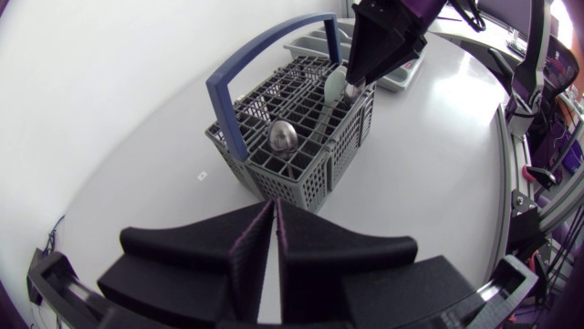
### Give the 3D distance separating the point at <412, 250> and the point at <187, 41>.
That's roughly 744 mm.

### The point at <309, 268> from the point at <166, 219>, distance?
Straight line: 363 mm.

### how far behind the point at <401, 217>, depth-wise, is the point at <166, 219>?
Around 67 mm, I think.

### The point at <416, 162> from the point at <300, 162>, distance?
My estimate is 226 mm.

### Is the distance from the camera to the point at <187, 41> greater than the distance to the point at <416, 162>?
yes

